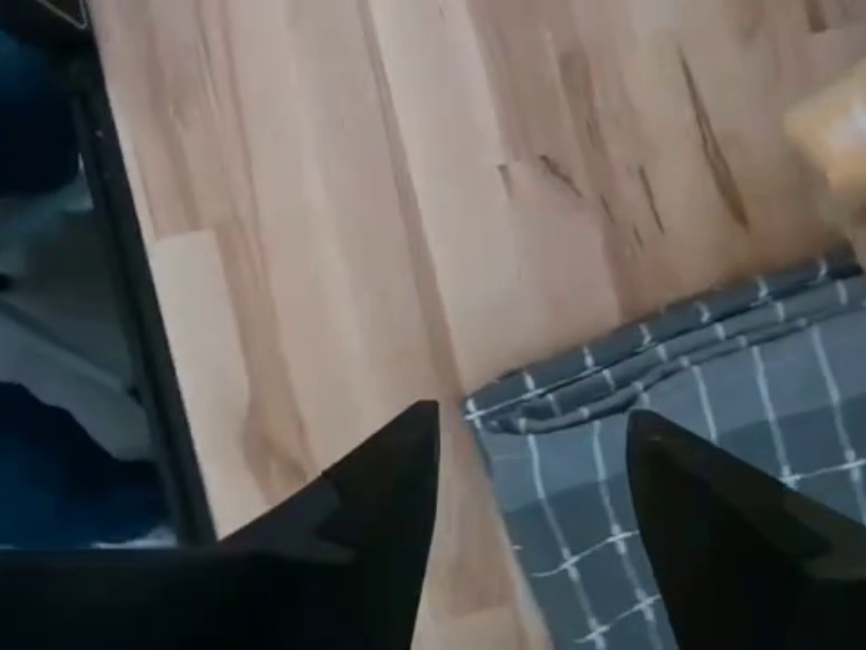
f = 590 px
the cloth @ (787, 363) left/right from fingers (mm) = right 141
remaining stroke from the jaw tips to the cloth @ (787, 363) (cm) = 16.8
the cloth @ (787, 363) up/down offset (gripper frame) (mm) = down 62
